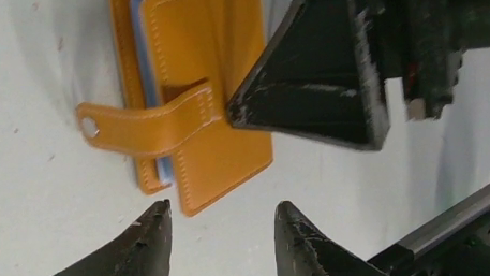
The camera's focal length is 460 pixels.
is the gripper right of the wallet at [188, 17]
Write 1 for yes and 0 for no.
1
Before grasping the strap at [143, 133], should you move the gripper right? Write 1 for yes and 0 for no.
0
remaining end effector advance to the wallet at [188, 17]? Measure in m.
0.097 metres
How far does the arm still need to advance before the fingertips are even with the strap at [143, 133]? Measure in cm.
4.6 centimetres
